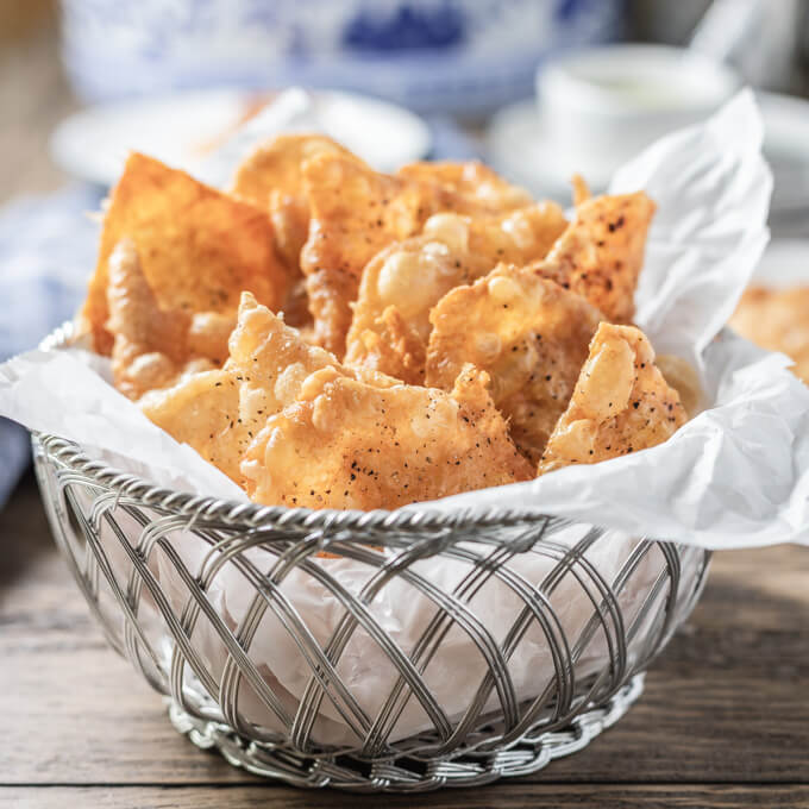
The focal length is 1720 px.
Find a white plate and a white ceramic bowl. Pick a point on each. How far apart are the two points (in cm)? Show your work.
White plate: pixel (211, 120), depth: about 100.4 cm
White ceramic bowl: pixel (622, 101), depth: about 93.3 cm
Offset in the image plane: about 23.1 cm
Depth offset = 100.4 - 93.3 = 7.1 cm
Distance = sqrt(offset in the image plane^2 + depth offset^2) = sqrt(23.1^2 + 7.1^2) = 24.2 cm
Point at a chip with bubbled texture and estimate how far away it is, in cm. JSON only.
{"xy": [382, 444], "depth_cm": 42.5}
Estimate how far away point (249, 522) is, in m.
0.394
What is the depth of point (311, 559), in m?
0.407
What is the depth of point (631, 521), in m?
0.399
